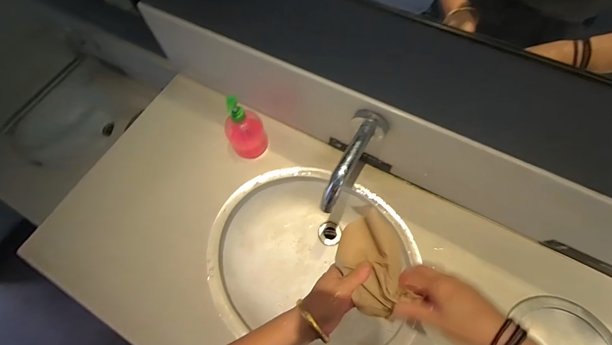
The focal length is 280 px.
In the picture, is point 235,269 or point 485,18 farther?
point 485,18

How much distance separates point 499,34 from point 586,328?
0.67 metres

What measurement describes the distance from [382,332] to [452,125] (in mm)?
429

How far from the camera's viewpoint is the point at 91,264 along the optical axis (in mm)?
750

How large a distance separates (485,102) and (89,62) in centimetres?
112.1

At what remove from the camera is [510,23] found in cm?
69.8

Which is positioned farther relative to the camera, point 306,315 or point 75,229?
point 75,229

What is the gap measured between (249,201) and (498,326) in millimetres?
511

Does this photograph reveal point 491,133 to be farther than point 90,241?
No

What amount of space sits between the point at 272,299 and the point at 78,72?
3.036ft

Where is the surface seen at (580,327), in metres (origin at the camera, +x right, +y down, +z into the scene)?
(0.477, 0.269, 0.486)

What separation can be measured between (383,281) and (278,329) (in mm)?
147

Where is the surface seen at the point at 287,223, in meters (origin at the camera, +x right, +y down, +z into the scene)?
(-0.047, 0.131, 0.723)

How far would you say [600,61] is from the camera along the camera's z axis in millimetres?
424

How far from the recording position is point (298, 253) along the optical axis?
0.71 meters

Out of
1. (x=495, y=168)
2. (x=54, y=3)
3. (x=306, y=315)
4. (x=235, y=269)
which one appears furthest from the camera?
(x=54, y=3)

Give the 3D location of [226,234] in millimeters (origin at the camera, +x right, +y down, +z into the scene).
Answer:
(-175, 136, 612)

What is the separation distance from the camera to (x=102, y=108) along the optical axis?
3.401ft

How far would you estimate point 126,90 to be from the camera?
3.488 feet

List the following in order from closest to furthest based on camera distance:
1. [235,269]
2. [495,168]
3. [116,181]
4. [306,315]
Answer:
[306,315]
[495,168]
[235,269]
[116,181]

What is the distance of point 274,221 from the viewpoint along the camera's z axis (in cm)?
70.7

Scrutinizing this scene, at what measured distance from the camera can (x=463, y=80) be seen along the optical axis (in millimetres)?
471

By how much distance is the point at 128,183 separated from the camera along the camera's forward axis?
73.1 cm
